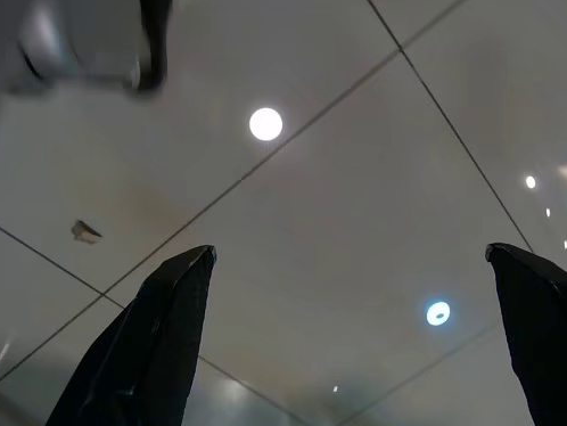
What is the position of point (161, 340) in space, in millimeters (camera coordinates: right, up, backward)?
(-20, -21, -78)

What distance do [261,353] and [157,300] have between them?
0.808 m

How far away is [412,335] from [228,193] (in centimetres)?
45.8

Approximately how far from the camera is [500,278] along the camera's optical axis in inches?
4.22

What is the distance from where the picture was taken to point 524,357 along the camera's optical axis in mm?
93

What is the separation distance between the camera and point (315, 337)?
2.808 feet

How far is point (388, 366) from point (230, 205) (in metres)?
0.469

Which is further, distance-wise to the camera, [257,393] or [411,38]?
[257,393]

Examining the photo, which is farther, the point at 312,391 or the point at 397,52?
the point at 312,391

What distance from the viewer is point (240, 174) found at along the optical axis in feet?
2.253

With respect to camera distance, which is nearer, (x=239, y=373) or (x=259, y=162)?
(x=259, y=162)

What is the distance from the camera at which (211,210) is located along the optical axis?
71.6cm

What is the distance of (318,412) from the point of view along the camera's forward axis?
0.947m

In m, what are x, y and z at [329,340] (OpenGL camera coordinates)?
(0.086, -0.235, -0.862)

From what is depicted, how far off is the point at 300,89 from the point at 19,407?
742 millimetres

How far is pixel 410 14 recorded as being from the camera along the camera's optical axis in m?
0.591

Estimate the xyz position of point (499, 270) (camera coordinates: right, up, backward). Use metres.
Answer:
(0.052, -0.014, -0.108)

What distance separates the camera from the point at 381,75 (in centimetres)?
63.7

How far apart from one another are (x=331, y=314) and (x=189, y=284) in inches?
30.22

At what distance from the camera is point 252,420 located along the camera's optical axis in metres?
0.941

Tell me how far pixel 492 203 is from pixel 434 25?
1.080 feet
